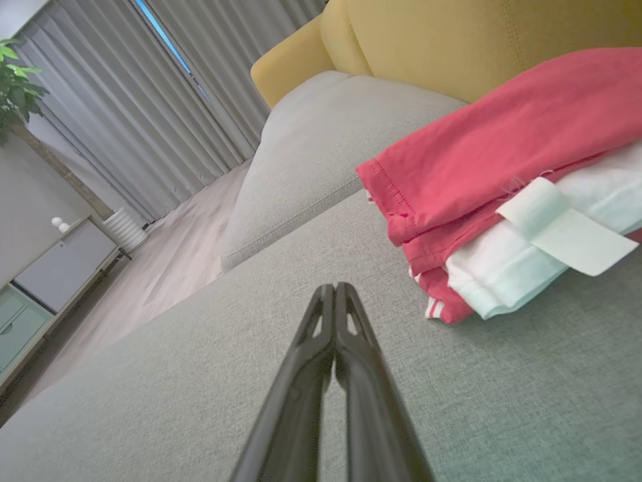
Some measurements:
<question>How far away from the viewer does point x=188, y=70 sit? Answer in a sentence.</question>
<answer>Measured from the camera, point x=188, y=70 is 3.30 m away.</answer>
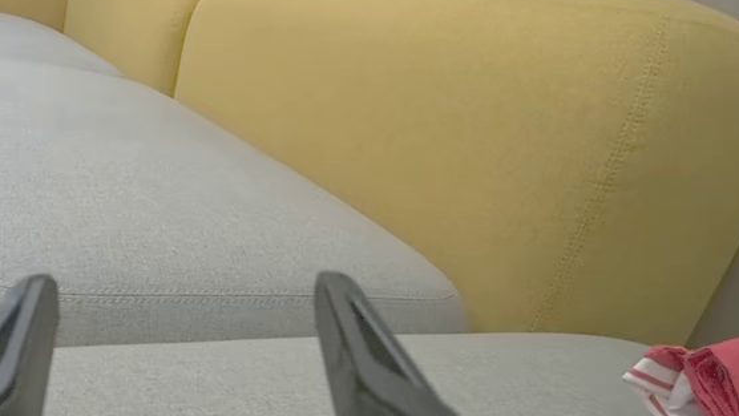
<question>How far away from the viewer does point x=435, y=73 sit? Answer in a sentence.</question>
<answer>Measured from the camera, point x=435, y=73 is 0.89 m away.</answer>
